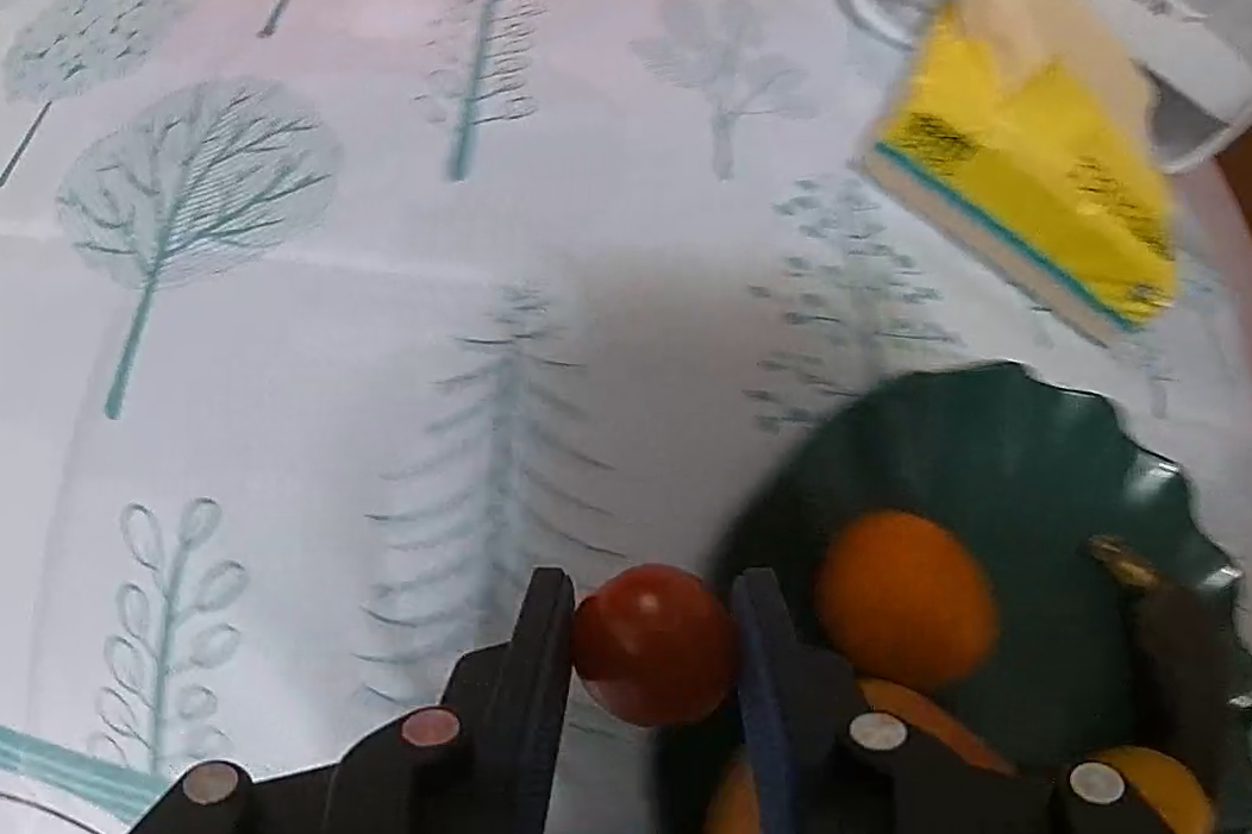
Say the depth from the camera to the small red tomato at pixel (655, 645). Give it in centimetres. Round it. 11 cm.
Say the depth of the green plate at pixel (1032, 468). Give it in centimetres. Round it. 21 cm.
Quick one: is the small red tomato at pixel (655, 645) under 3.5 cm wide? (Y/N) Y.
